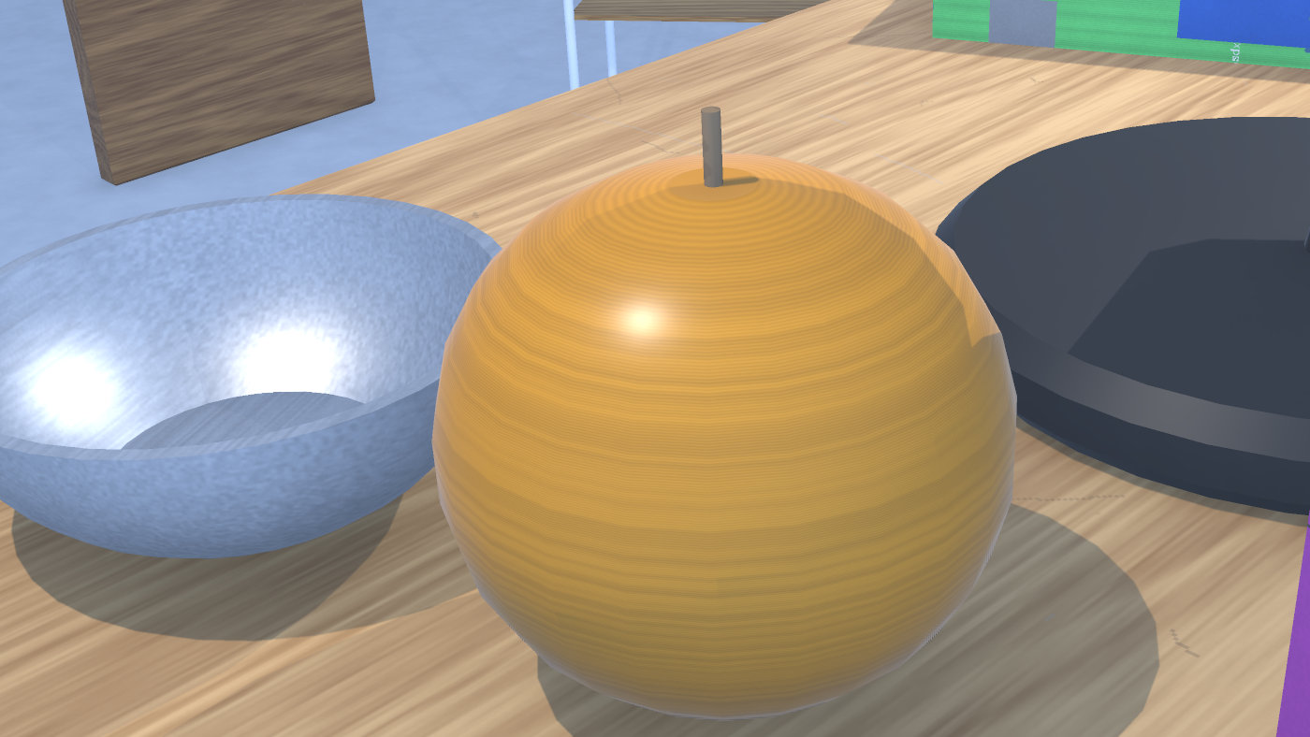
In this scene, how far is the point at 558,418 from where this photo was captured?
20.9 centimetres

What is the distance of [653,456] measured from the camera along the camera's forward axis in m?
0.204

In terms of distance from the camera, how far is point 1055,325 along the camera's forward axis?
30.9 centimetres

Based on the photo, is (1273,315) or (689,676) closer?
(689,676)

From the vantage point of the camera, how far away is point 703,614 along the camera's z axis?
0.208 metres

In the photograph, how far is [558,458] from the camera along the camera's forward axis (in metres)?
0.208

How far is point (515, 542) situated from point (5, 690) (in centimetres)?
9.6

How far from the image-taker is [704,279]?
209 millimetres

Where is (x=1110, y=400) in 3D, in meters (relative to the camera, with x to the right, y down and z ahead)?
(0.077, 0.005, 0.290)

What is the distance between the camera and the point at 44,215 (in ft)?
6.804

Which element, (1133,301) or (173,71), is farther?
(173,71)

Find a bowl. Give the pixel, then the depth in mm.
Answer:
(228, 367), 333 mm

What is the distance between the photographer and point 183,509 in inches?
10.08

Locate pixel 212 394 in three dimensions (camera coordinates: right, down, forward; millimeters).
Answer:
(-85, 5, 330)

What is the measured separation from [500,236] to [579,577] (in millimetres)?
201

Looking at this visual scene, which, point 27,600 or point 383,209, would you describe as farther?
point 383,209

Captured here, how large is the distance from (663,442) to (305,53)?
85.17 inches

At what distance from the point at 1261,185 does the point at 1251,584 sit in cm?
12.2
